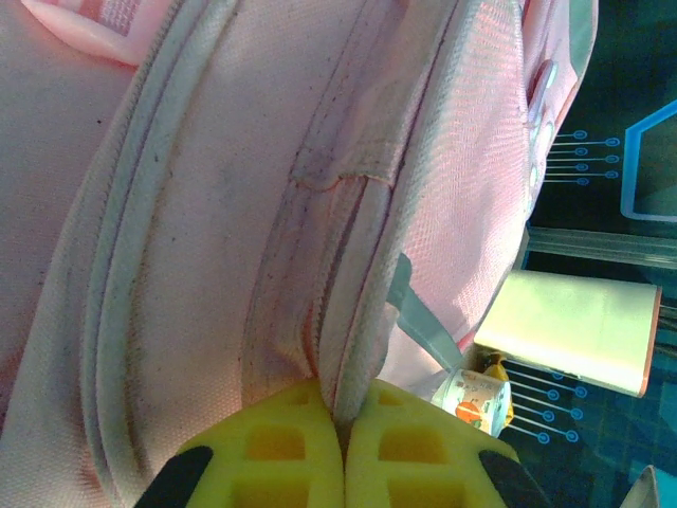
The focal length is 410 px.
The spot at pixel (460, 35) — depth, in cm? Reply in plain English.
The camera sees the spot at pixel (460, 35) at a depth of 7 centimeters.
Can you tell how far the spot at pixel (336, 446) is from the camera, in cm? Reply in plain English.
The spot at pixel (336, 446) has a depth from the camera of 6 centimeters.
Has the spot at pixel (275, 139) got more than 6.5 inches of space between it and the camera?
no
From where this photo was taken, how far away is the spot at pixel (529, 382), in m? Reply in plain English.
From where the picture was taken, the spot at pixel (529, 382) is about 0.73 meters away.
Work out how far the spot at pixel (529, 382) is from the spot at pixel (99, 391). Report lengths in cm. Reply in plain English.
The spot at pixel (529, 382) and the spot at pixel (99, 391) sit about 79 centimeters from each other.
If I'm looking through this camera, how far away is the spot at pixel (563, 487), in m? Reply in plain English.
The spot at pixel (563, 487) is at a depth of 0.64 meters.
